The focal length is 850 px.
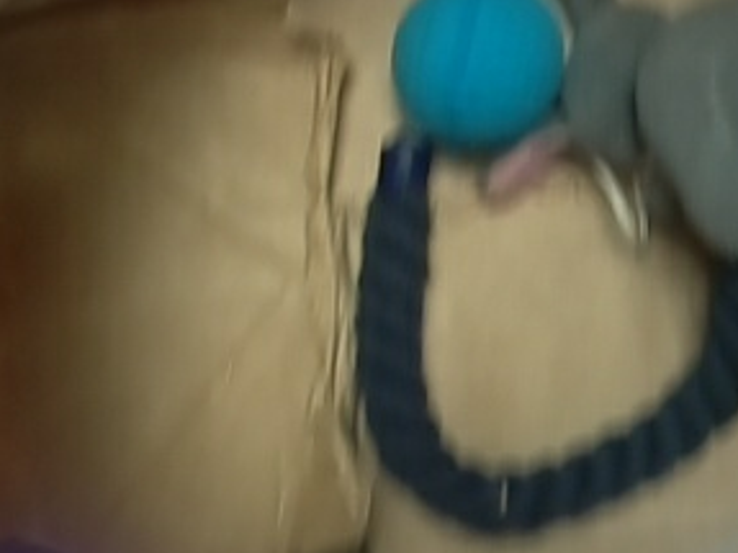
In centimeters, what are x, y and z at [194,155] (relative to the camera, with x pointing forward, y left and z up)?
(22.2, 4.6, 3.2)

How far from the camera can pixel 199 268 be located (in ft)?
0.73

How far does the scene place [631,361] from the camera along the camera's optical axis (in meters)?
0.22

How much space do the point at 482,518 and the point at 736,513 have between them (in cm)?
6.7

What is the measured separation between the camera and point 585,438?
0.711 ft

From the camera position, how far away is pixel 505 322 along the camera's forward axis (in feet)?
0.72

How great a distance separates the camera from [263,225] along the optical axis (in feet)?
0.72

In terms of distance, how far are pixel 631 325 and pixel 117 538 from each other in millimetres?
145

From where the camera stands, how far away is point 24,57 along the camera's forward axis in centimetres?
22.4

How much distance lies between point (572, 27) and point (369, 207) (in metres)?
0.07

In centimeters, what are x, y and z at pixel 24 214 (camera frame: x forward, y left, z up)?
(22.6, 9.2, 1.7)

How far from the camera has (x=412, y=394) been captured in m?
0.20

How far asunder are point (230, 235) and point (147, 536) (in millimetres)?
81

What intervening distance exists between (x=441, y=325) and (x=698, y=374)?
6.5 cm

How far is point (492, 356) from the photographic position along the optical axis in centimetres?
22.0

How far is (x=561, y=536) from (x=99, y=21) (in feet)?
0.59

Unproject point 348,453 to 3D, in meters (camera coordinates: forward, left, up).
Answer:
(0.205, 0.005, -0.043)

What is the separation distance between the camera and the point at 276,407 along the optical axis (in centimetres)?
21.7
